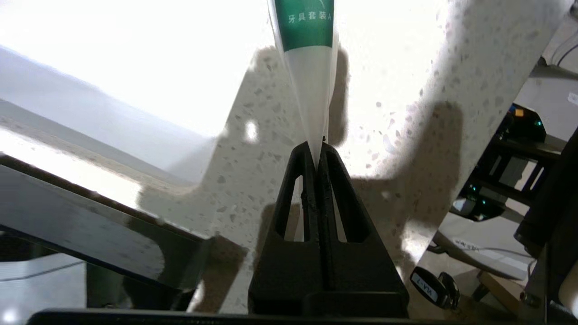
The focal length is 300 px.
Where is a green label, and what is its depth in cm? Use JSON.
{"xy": [304, 15], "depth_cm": 10.5}
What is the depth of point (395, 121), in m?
0.147
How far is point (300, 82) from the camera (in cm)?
11.4
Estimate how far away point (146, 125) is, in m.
0.145
